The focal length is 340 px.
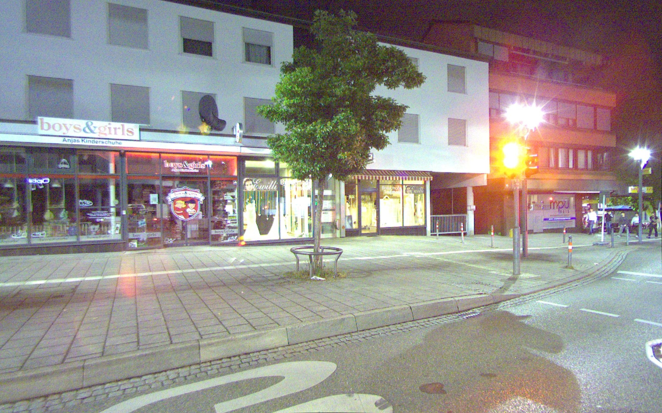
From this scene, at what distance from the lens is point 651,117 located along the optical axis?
2687cm

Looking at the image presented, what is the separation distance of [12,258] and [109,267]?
9.56 feet

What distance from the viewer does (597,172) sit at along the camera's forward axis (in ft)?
85.1

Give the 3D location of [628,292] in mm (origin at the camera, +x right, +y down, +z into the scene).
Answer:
(5732, 1556, 6605)

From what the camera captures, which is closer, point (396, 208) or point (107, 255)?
point (107, 255)

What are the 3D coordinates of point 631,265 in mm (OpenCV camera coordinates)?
(8677, 1586, 9893)

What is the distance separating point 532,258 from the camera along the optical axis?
1085 cm

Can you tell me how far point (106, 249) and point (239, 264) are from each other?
487cm

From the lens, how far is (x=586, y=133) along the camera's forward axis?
25.3 metres

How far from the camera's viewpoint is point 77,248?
9850 mm

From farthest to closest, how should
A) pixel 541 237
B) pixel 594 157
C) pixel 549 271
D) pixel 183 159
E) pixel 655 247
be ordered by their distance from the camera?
1. pixel 594 157
2. pixel 541 237
3. pixel 655 247
4. pixel 183 159
5. pixel 549 271

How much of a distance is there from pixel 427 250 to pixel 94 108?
524 inches

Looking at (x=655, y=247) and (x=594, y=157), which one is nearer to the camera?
(x=655, y=247)

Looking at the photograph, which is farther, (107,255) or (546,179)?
(546,179)

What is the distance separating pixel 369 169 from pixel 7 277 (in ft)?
45.0

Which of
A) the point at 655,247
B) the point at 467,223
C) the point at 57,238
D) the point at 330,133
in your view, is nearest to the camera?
the point at 330,133

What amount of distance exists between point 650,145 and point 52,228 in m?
39.1

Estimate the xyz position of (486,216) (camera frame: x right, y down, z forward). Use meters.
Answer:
(10.06, 0.48, 22.29)

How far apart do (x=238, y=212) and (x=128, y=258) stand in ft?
12.4

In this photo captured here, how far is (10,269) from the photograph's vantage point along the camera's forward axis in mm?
7243

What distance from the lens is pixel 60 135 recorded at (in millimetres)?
9155

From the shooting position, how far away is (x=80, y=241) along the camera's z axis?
9886mm

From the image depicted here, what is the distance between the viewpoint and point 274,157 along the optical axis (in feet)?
25.9
